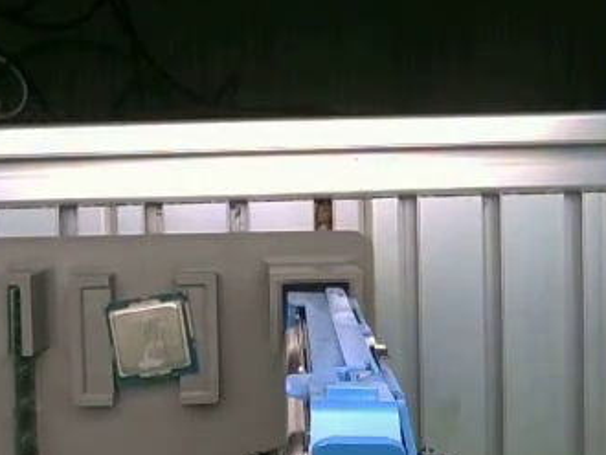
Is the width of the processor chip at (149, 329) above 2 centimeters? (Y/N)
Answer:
Y
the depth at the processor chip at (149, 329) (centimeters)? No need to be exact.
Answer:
~32 centimeters
